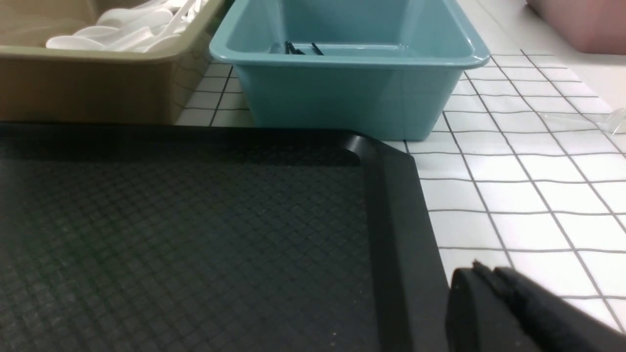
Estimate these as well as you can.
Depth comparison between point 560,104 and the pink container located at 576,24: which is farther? pink container located at 576,24
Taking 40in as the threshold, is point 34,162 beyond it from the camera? No
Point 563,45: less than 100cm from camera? Yes
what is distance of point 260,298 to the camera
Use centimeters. 27.7
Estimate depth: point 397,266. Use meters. 0.271
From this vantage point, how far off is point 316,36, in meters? 0.617
